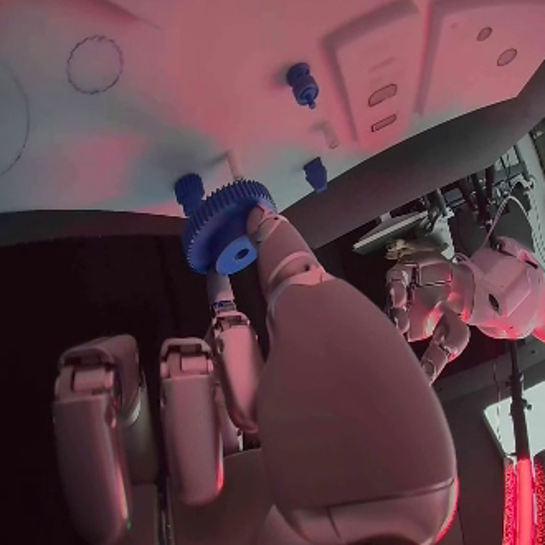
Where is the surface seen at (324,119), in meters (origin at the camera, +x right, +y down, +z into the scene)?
(0.039, -0.096, 0.157)

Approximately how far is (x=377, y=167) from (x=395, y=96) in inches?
5.84

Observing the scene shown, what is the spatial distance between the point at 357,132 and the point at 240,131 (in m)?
0.100

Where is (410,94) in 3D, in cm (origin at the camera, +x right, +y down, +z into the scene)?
(10.4, -11.6, 13.7)

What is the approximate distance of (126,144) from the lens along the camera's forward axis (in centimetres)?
10.2

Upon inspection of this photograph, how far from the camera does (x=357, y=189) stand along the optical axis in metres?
0.331

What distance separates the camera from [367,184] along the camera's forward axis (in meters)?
0.322

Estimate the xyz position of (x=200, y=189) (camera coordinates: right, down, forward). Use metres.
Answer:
(-0.053, -0.051, 0.159)

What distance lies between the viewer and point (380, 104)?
14.3cm

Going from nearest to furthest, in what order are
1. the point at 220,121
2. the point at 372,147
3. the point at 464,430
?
1. the point at 220,121
2. the point at 372,147
3. the point at 464,430

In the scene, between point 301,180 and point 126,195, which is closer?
point 126,195

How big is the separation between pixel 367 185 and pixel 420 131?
130mm

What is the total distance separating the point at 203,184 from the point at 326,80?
11.0cm

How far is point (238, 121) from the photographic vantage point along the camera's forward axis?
130 mm

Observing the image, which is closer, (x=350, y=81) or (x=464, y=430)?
(x=350, y=81)

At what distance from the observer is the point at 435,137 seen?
0.747ft

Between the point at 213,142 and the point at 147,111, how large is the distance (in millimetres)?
50

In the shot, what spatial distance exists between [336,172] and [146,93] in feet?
0.696

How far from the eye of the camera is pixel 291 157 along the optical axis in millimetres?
192

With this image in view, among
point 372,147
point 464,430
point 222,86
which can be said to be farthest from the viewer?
point 464,430

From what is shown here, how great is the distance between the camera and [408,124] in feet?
0.593

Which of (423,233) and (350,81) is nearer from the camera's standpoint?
(350,81)

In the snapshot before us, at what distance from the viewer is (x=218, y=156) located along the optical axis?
0.499 ft
